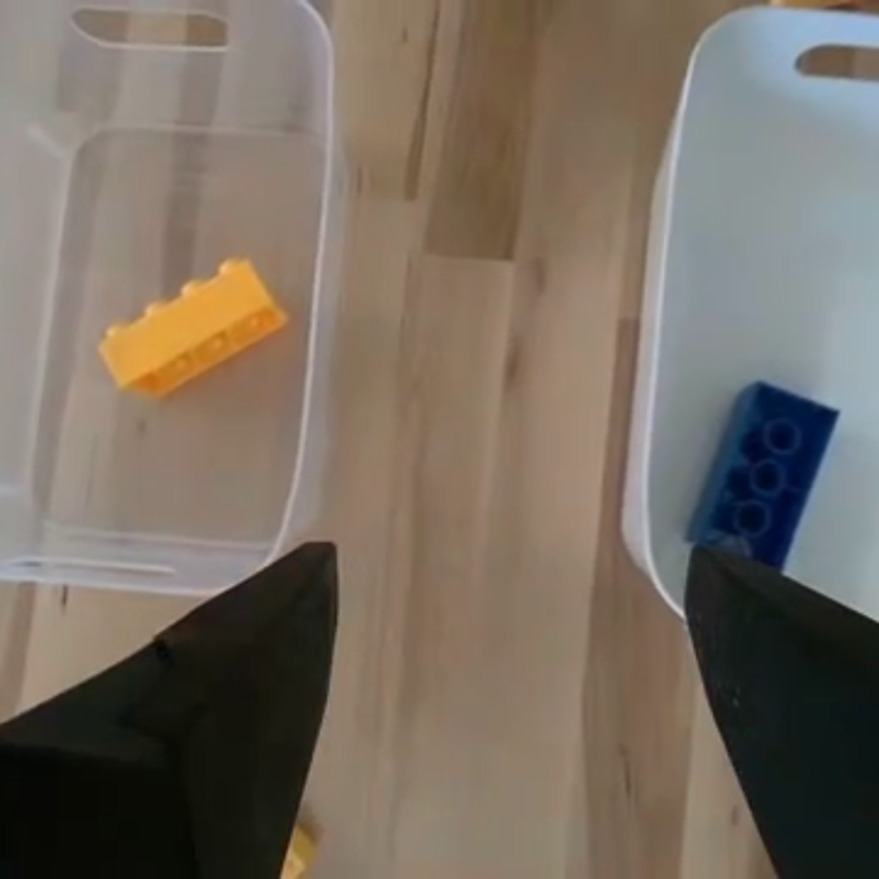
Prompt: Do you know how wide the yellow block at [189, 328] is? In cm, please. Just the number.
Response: 3.2

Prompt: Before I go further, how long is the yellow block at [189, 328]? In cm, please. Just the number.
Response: 6.6

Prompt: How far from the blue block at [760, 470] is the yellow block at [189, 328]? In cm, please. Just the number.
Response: 21.9

